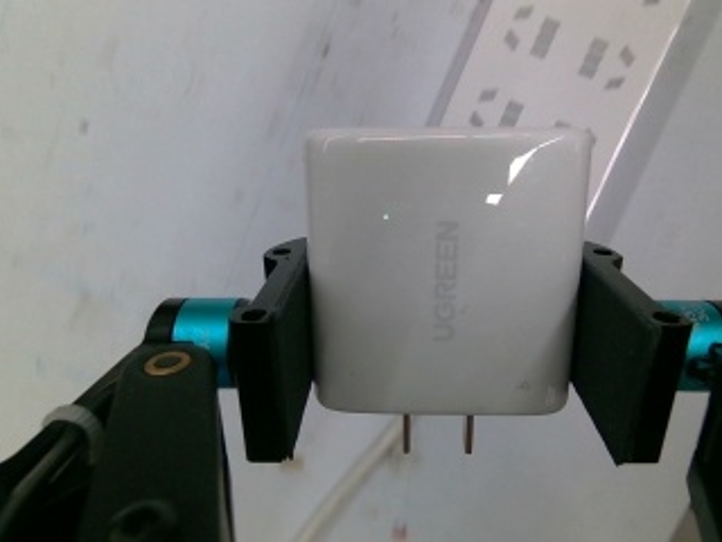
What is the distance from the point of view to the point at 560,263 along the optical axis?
3.42 inches

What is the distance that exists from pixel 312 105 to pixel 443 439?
207 millimetres

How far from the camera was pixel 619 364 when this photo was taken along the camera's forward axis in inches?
3.08

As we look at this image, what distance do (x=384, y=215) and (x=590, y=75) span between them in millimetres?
195

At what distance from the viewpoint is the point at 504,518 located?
0.937 ft

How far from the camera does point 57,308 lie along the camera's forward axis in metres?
0.310

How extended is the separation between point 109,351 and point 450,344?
277 mm

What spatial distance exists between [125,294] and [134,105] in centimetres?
11.1

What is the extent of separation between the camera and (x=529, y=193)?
85mm

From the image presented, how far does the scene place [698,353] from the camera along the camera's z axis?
7.7 centimetres

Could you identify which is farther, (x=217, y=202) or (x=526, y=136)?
(x=217, y=202)

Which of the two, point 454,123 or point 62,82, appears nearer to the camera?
point 454,123

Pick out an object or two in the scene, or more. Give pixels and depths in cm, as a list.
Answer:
- mat (84, 170): 29.9 cm
- strip (574, 68): 22.9 cm
- charger (445, 272): 8.9 cm

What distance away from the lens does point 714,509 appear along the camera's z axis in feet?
0.215

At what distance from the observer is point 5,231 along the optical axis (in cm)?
30.9

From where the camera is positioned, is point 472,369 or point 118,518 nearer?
point 118,518

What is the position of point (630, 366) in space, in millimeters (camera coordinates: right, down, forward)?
(43, 15, 75)

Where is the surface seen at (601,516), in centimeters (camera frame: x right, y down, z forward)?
(14.2, 14.4, 27.8)
